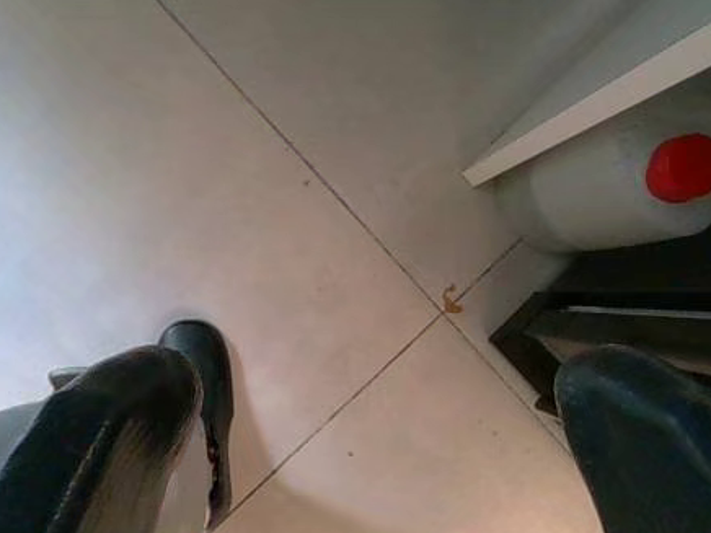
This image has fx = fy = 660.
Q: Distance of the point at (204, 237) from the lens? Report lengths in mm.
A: The camera is 624 mm from the point at (204, 237).
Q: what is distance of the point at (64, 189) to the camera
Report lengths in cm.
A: It's about 60.2 cm away.
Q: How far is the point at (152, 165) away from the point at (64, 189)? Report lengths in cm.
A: Estimated: 8.4 cm.
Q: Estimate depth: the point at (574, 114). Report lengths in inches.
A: The point at (574, 114) sits about 18.8 in away.
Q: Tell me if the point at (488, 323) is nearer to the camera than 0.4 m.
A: no
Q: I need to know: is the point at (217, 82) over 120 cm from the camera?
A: no
